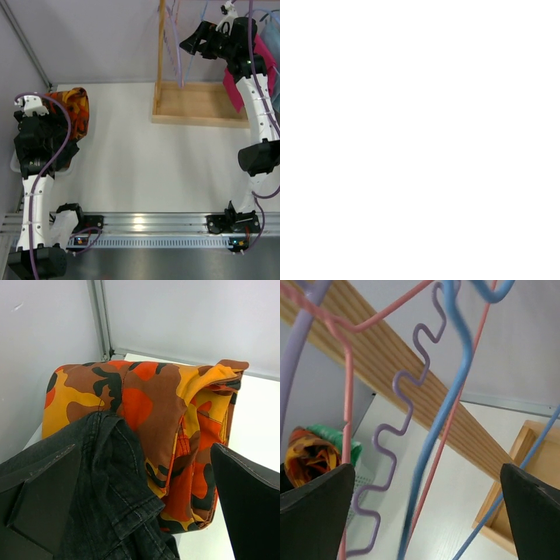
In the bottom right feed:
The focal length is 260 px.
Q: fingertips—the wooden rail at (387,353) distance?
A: 107 millimetres
